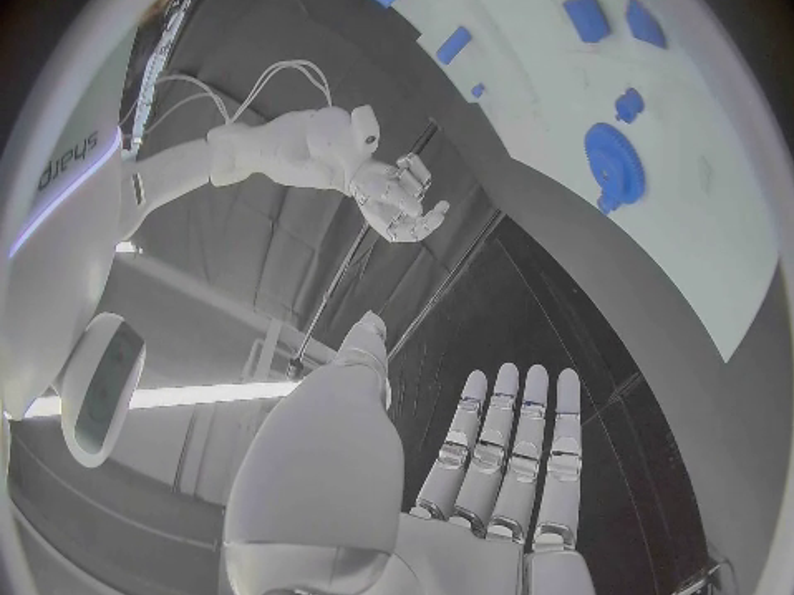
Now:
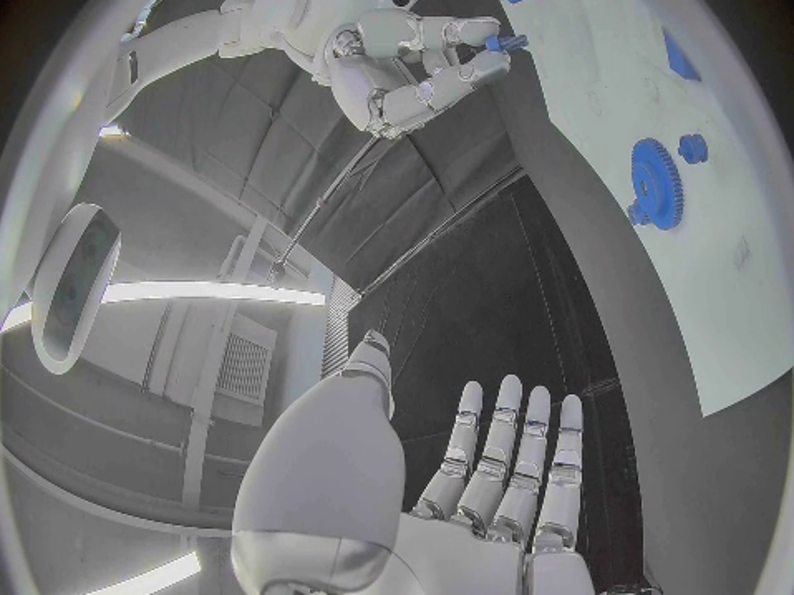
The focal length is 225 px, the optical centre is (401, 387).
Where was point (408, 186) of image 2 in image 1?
[403, 261]
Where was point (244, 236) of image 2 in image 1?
[262, 339]
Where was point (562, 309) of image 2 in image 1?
[568, 326]
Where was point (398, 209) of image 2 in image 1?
[398, 285]
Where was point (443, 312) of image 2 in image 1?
[457, 370]
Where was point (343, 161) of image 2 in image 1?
[341, 254]
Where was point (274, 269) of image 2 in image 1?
[292, 365]
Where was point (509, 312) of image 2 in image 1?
[519, 349]
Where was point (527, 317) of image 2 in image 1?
[537, 347]
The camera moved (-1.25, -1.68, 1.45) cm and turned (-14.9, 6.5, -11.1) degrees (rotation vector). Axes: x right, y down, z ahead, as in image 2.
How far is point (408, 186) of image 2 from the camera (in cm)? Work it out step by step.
Same point in image 1: (403, 261)
Lens distortion: too large to triangulate
Estimated depth: about 101.4 cm
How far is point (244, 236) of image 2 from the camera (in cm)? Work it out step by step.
Same point in image 1: (262, 339)
Lens distortion: too large to triangulate
Estimated depth: about 209.8 cm
